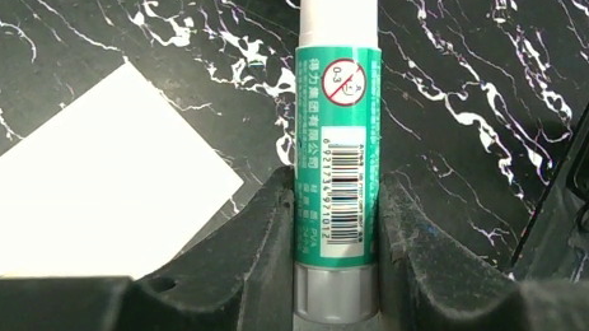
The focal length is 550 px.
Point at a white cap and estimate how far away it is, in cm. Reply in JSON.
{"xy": [337, 5], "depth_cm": 11.8}
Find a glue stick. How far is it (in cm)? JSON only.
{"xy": [337, 54], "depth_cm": 11.7}
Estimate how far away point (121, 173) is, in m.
0.335
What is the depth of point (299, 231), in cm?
12.0
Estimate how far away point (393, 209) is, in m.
0.111
